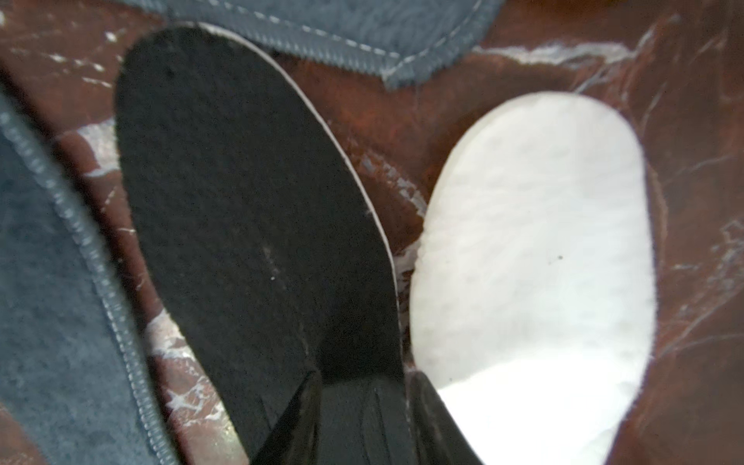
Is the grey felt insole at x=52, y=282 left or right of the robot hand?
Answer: left
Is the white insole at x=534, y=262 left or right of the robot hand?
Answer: right
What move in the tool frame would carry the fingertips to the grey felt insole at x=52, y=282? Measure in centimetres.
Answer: left by 10.4 / up by 3.5 / forward by 0.8
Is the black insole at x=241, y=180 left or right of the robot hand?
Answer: left
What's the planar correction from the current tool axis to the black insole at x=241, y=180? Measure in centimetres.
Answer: left by 3.7 / up by 6.6
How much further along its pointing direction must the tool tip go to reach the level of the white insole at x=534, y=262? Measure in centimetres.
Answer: 1.0
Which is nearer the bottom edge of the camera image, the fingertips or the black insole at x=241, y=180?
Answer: the fingertips
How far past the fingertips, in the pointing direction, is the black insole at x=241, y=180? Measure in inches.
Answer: 0.6
